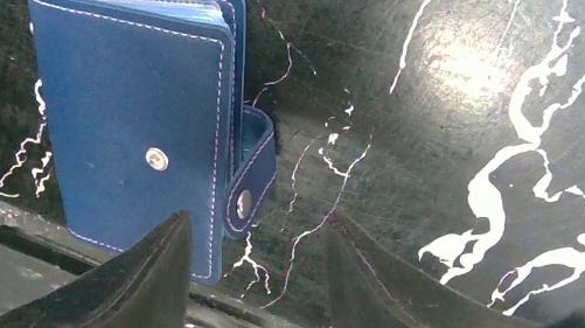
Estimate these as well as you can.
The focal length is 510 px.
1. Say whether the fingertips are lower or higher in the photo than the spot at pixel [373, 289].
higher
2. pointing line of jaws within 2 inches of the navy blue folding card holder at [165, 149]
yes
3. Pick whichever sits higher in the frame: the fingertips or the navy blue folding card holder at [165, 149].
the navy blue folding card holder at [165, 149]
